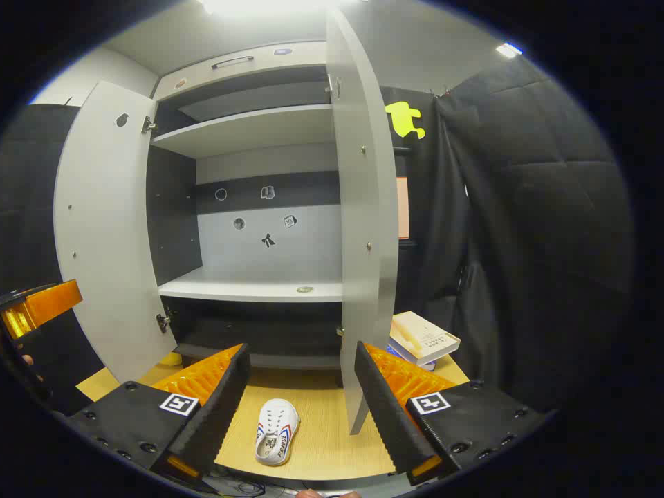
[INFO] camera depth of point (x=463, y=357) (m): 0.82
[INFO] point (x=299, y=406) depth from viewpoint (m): 0.39
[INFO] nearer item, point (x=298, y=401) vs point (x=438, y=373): point (x=298, y=401)
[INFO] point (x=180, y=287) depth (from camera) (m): 0.44
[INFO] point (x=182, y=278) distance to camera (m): 0.51
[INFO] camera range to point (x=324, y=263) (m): 0.70
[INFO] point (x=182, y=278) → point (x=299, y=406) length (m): 0.50
